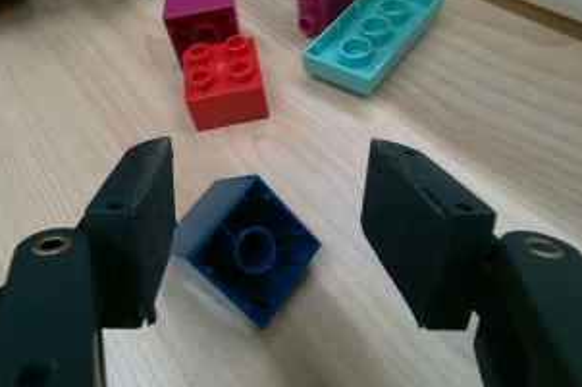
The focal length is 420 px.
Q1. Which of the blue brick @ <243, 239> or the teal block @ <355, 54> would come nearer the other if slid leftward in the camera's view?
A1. the teal block

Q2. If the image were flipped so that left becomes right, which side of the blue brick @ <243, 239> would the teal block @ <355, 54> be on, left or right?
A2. left

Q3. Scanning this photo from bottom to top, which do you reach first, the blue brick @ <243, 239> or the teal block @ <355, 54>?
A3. the blue brick

